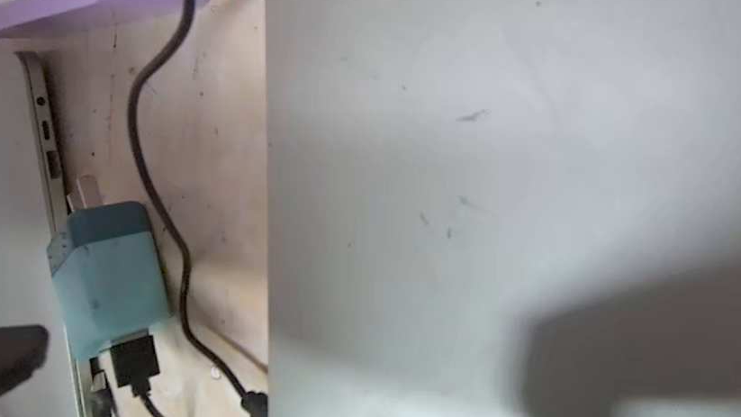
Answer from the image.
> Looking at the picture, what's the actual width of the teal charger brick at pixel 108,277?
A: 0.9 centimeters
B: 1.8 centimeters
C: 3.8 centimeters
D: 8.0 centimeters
C
